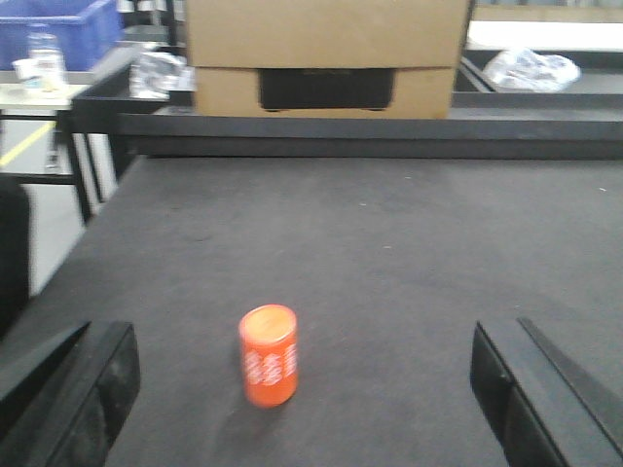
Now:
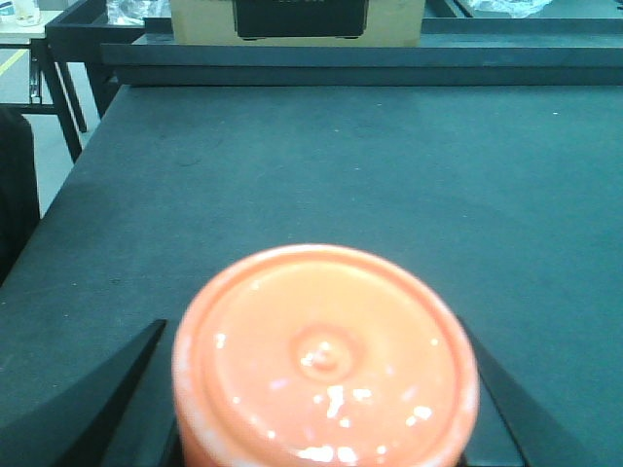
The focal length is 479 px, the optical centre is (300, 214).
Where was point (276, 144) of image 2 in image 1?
[298, 218]
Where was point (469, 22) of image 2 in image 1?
[499, 96]
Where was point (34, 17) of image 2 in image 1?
[60, 90]
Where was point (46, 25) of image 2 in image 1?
[71, 98]
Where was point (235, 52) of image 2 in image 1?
[256, 123]
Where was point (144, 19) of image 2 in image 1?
[168, 93]
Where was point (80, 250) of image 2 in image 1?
hidden
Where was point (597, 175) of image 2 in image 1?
out of view
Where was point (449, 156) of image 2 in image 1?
[490, 234]
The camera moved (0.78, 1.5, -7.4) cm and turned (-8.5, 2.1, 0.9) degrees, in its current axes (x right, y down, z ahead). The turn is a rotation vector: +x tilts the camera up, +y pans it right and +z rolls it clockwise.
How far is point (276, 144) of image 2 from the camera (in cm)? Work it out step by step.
Same point in image 1: (298, 218)
Lens distortion: small
With the camera's turn undone = (298, 218) rotated by (8.5, -2.1, -0.9) degrees = (280, 147)
Disparity in x = 280 - 276 = 4 px, too small to triangulate
Depth ≈ 77.8 cm
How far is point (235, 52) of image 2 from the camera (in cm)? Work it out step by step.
Same point in image 1: (256, 123)
Lens distortion: small
With the camera's turn undone = (256, 123) rotated by (8.5, -2.1, -0.9) degrees = (234, 47)
Disparity in y = 47 - 52 = -5 px, too small to triangulate
Depth ≈ 88.3 cm
